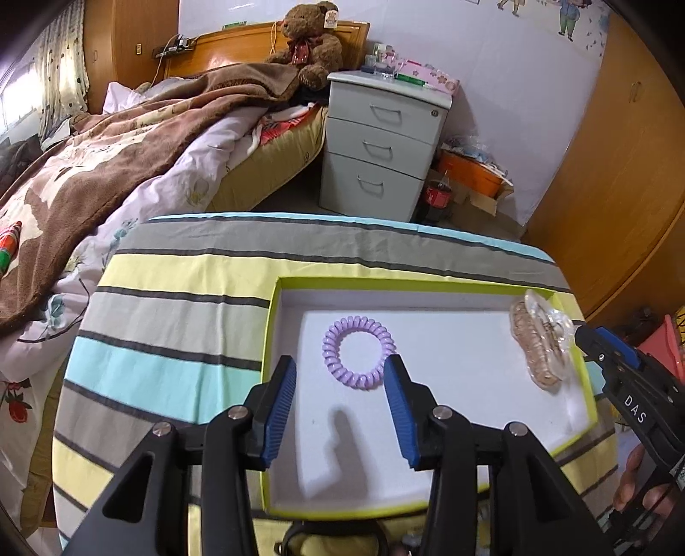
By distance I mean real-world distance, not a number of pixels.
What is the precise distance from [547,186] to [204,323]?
150.5 cm

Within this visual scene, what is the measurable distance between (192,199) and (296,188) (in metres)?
0.742

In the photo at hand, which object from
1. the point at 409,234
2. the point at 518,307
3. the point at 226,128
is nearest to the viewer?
the point at 518,307

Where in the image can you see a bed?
(129, 163)

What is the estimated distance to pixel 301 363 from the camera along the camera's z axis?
6.92 inches

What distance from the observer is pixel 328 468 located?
0.136m

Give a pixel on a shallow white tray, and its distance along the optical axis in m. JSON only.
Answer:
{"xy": [428, 295], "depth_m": 0.204}

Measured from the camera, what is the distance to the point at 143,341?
0.546 feet

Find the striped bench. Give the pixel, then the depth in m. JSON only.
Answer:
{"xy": [180, 300], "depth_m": 0.194}

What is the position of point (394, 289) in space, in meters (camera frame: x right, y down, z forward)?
(0.042, -0.004, 0.197)

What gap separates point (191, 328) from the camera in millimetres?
181

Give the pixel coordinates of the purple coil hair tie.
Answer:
[356,352]

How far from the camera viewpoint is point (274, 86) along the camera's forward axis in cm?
70.0

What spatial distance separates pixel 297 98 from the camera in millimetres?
766

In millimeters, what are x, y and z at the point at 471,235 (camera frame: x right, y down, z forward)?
(165, -74, 293)

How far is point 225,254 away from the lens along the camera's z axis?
22.7 centimetres

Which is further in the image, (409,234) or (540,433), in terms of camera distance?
(409,234)

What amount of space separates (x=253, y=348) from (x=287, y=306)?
1.64 inches

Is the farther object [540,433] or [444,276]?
[444,276]

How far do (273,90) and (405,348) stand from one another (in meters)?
0.947

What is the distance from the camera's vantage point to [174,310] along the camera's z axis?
0.187m
